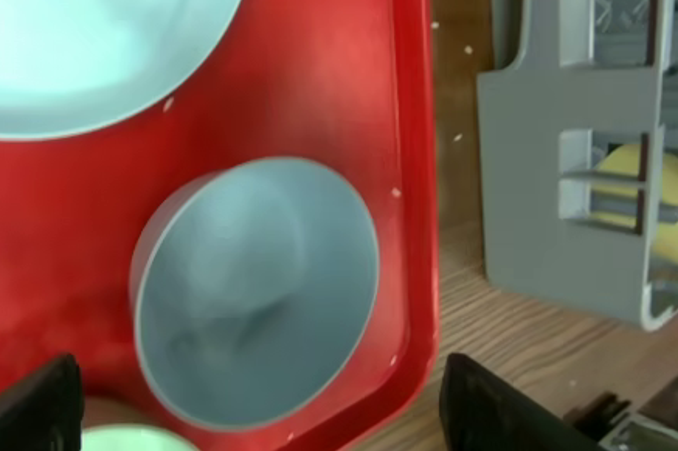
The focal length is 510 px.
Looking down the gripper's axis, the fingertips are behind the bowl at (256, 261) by 14.8 cm.
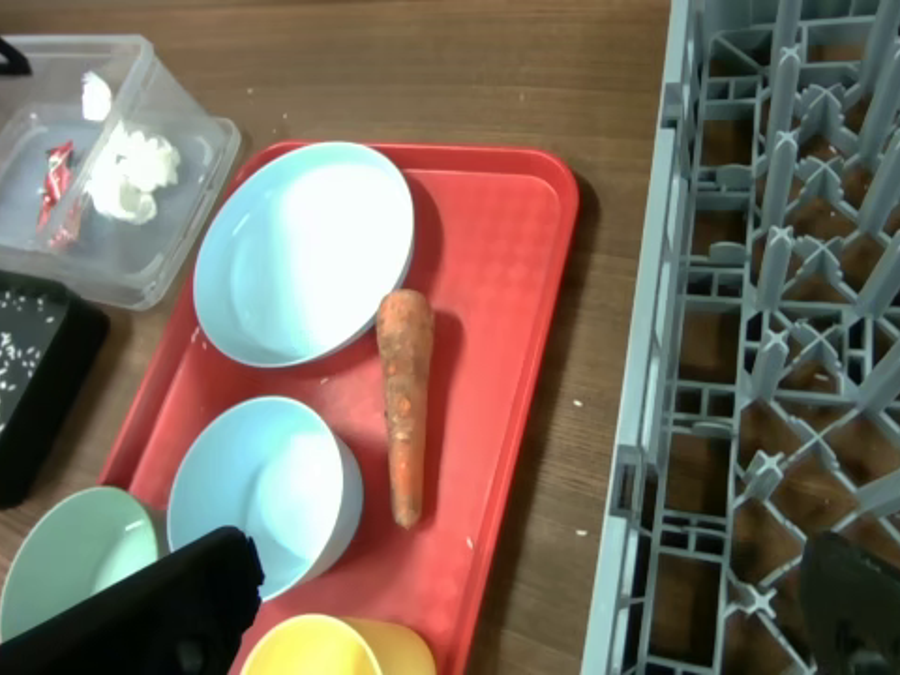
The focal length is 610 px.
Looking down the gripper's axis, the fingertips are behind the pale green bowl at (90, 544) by 23.7 cm.
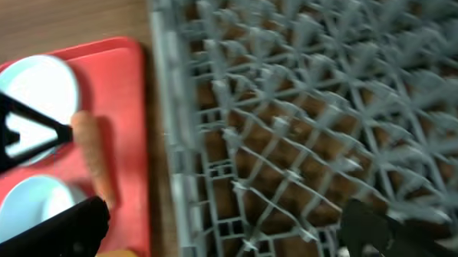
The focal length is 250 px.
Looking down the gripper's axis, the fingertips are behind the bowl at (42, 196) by 20.5 cm.
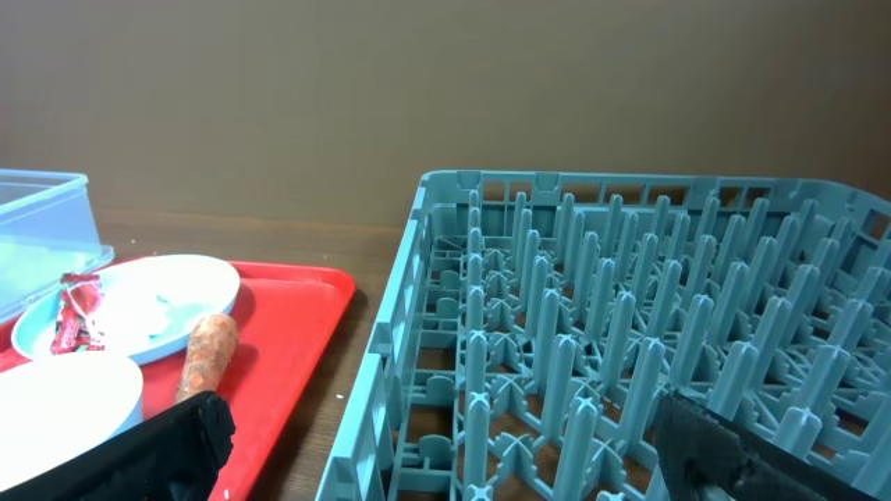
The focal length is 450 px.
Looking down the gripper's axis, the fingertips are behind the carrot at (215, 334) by 22.7 cm.
